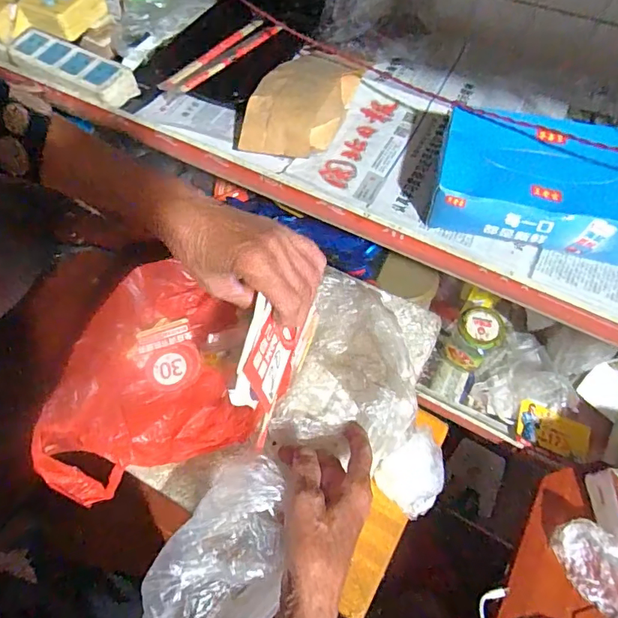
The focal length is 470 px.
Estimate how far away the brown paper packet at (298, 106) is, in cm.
52.0
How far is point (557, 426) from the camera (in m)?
0.701
